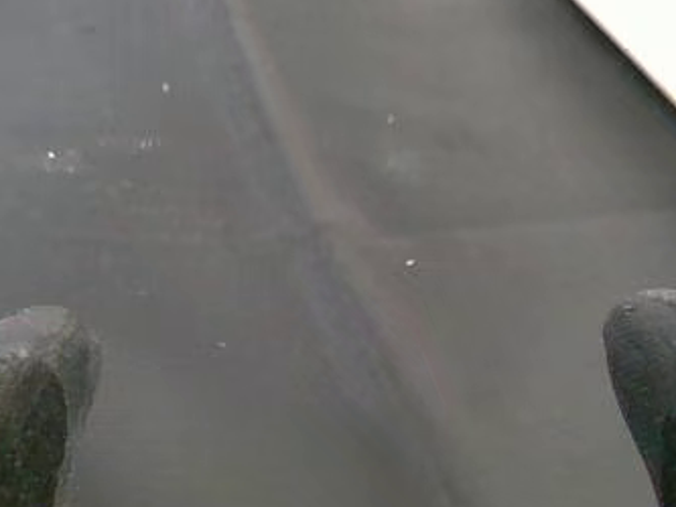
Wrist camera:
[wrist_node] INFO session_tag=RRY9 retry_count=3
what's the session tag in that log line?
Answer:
The session tag is RRY9.
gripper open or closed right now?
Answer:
Open, fingers wide apart.
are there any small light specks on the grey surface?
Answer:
Yes, a few small whitish specks are scattered on it.
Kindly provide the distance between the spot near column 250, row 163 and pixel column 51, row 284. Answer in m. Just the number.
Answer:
0.069
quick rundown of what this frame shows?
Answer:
A dull grey surface with a diagonal crease or ridge and some pale specks, two dark gripper fingertips at the lower left and right edges, and a bright white area in the top right corner.
